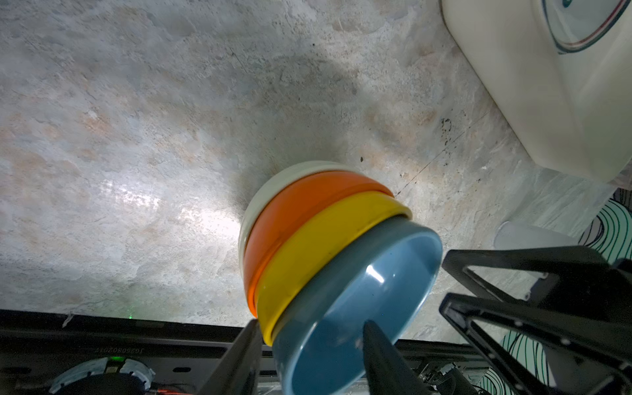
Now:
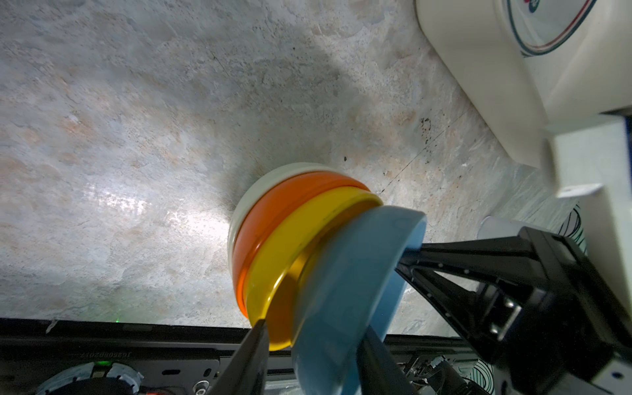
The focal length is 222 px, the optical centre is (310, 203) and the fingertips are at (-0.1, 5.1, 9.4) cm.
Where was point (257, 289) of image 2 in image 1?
[270, 291]
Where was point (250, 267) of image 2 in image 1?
[266, 268]
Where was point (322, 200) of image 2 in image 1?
[348, 205]
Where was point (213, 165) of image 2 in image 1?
[229, 164]
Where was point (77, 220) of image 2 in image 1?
[94, 216]
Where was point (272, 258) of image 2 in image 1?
[293, 261]
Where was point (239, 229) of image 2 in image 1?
[252, 228]
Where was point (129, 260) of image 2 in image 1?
[144, 258]
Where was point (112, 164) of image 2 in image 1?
[129, 161]
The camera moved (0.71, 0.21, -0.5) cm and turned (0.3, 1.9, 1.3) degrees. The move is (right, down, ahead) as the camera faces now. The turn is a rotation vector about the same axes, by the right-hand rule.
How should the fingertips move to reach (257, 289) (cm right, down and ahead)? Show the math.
In image 1: (270, 291)
Lens distortion: small
With the camera's turn undone = (270, 291) rotated by (-0.3, -1.9, -1.3) degrees = (264, 294)
Parallax in x = 264 - 257 = 7 px, too small to triangulate
Depth ≈ 11.1 cm
Right of the camera ≈ -2.7 cm
Down from the camera ≈ 4.0 cm
From the fingertips = (right, down, depth) - fingertips = (-2.7, 4.0, 11.1) - (-0.1, 5.1, 9.4) = (-2.6, -1.1, 1.7) cm
Between the fingers? no
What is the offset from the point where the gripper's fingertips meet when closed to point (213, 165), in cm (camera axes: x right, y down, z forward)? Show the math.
In image 1: (229, 164)
Lens distortion: small
With the camera's turn undone = (229, 164) rotated by (-0.3, -1.9, -1.3) degrees = (220, 167)
Parallax in x = 220 - 213 = 7 px, too small to triangulate
Depth ≈ 17.7 cm
Right of the camera ≈ -7.7 cm
Down from the camera ≈ -2.8 cm
From the fingertips = (right, down, depth) - fingertips = (-7.7, -2.8, 17.7) - (-0.1, 5.1, 9.4) = (-7.6, -7.9, 8.3) cm
Between the fingers? no
